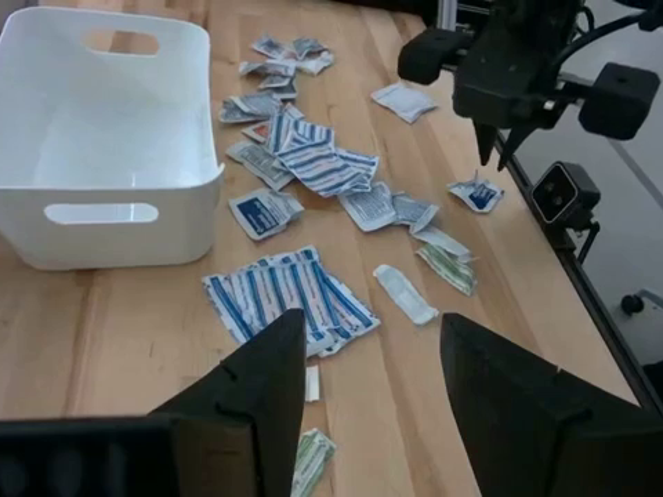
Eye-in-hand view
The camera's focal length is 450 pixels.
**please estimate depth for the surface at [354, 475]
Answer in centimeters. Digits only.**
24.8

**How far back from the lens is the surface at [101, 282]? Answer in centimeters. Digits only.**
29.2

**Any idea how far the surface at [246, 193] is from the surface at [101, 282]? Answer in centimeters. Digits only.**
13.1

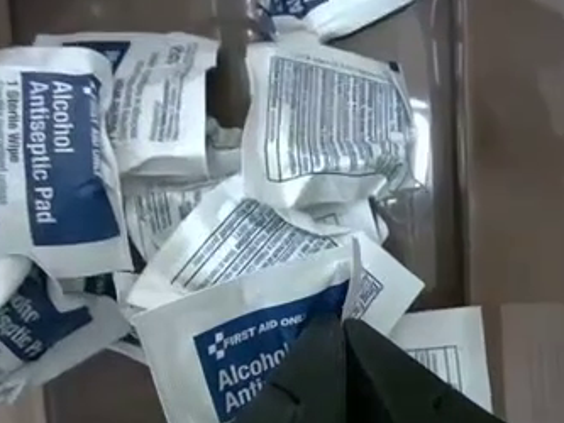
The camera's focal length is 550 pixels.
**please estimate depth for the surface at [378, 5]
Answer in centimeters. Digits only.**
13.9

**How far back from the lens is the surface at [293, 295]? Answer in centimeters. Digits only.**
11.4

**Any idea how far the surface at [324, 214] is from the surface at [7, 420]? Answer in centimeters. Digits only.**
11.3

